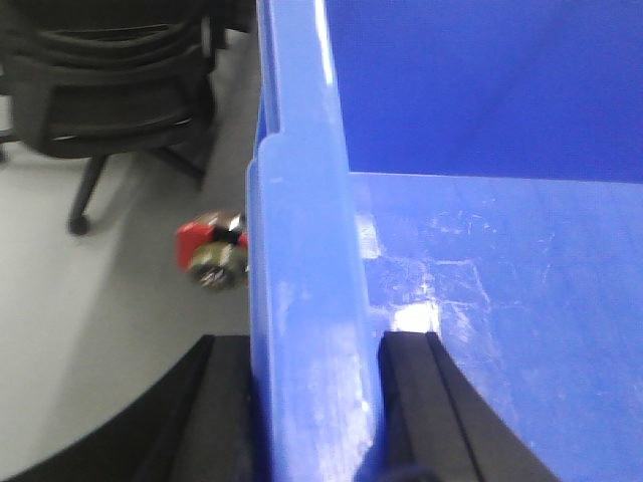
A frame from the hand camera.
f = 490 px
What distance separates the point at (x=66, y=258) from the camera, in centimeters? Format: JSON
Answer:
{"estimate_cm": 130.4}
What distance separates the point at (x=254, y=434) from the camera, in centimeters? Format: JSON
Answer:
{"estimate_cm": 8.2}
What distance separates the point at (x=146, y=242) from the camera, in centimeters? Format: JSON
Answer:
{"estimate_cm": 137.1}
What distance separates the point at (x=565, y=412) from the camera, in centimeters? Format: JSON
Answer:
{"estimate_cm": 28.5}
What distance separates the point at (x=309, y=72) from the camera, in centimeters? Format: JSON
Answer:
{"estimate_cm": 13.7}
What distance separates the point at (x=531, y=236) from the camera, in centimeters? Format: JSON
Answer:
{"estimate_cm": 32.7}
